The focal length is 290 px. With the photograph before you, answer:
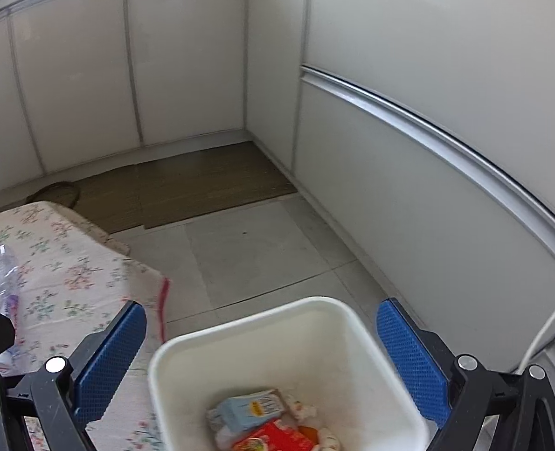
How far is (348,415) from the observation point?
0.323 m

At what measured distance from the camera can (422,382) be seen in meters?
0.070

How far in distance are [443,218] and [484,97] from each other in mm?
194

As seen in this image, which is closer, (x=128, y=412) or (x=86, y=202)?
(x=128, y=412)

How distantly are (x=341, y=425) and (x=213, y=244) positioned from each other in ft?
1.714

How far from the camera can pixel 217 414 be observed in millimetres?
353

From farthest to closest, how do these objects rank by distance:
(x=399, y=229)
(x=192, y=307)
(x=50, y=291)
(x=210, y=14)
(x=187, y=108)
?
(x=187, y=108), (x=210, y=14), (x=192, y=307), (x=399, y=229), (x=50, y=291)

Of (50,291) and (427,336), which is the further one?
(50,291)

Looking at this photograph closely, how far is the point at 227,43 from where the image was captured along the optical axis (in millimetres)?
827

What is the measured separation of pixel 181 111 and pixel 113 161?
12.39 inches

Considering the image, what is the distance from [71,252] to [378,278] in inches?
24.29

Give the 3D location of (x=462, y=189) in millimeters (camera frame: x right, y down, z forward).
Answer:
(263, -50, 345)

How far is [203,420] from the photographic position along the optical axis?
34.5cm

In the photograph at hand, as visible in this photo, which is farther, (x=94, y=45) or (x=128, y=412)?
(x=94, y=45)

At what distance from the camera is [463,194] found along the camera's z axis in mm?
345

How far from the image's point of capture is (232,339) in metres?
0.282

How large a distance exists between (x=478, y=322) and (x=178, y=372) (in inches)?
16.84

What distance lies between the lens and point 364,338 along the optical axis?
275 mm

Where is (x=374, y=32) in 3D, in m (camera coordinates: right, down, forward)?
(0.171, -0.328, 0.393)

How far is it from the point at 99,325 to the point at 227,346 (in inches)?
5.72

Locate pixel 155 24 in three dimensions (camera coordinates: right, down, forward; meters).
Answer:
(-0.373, -0.631, 0.677)

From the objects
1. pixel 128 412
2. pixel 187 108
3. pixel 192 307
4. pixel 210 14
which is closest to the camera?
pixel 128 412

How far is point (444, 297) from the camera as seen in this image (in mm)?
417
